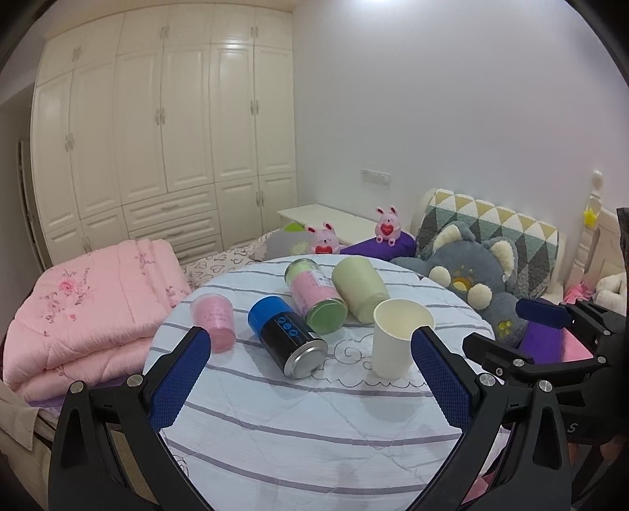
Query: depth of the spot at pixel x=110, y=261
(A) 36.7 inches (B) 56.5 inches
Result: (A) 36.7 inches
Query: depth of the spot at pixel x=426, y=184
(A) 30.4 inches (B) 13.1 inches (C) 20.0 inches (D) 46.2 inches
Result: (D) 46.2 inches
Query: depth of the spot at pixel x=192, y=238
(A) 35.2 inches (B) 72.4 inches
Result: (B) 72.4 inches
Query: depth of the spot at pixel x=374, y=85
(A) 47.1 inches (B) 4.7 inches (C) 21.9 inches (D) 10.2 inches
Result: (A) 47.1 inches
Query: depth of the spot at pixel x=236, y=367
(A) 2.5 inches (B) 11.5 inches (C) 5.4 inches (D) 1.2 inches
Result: (B) 11.5 inches
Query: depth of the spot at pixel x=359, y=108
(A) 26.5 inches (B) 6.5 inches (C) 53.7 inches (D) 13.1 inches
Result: (C) 53.7 inches
